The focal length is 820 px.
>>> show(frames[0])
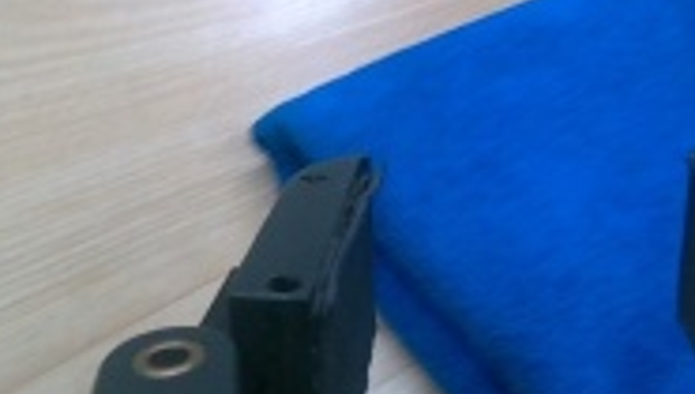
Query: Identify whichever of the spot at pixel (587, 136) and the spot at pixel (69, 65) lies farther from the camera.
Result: Farther: the spot at pixel (69, 65)
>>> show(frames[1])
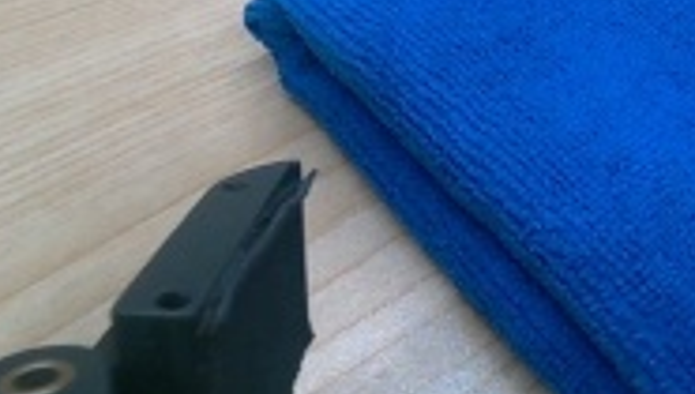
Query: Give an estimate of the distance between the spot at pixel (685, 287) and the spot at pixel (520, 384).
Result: roughly 3.6 cm
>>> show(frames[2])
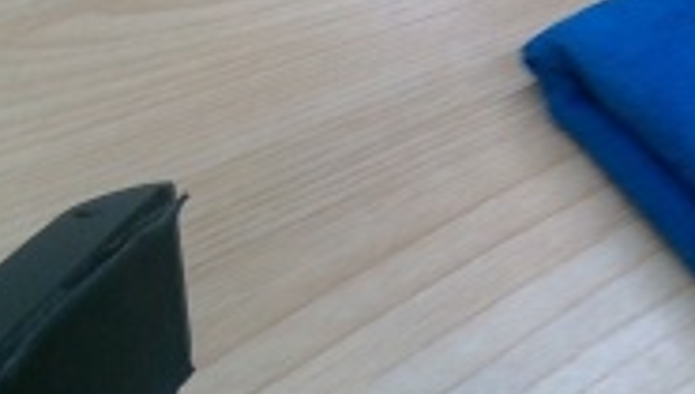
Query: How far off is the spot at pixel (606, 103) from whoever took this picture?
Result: Depth: 16.9 cm.
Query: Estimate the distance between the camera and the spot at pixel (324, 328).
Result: About 16.1 cm from the camera.
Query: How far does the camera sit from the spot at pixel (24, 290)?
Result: It's about 7.2 cm away.
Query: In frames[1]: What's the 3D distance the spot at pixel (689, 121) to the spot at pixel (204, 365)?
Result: About 10.1 cm, straight-line.
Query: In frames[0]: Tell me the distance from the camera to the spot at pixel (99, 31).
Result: Somewhere near 22.6 cm.
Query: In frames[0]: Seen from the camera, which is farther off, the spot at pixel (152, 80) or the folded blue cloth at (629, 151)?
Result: That would be the spot at pixel (152, 80).
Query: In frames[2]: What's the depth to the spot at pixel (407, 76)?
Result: About 19.8 cm.
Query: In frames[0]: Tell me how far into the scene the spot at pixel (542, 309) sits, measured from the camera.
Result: I'd say 15.4 cm.
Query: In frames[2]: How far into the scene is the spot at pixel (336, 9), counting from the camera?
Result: Depth: 21.3 cm.
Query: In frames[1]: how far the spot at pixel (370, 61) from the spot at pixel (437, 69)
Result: 1.2 cm or so.
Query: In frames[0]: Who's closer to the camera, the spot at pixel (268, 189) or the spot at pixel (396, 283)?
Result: The spot at pixel (396, 283) is the nearer one.
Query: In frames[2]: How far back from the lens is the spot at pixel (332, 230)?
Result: Maybe 17.4 cm.
